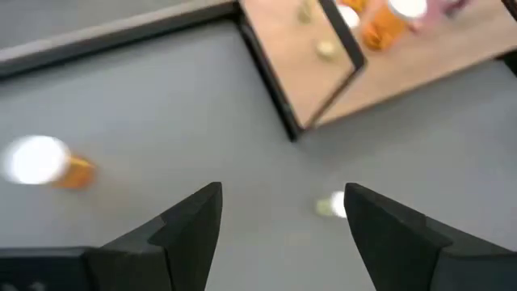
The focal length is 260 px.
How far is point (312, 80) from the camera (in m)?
0.322
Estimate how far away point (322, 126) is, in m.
0.356
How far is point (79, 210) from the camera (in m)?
0.285
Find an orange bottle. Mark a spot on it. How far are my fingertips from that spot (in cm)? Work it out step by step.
Where the fingertips would meet: at (285, 193), depth ≈ 11.0 cm
Orange bottle: at (48, 162), depth ≈ 23.2 cm
Forward = object depth - fingertip depth = 23.2 - 11.0 = 12.2 cm
Right of the fingertips ≈ -20.0 cm
Down from the fingertips ≈ -0.6 cm
Total distance = √(forward² + right² + down²) = √(12.2² + (-20.0)² + (-0.6)²) = 23.4 cm
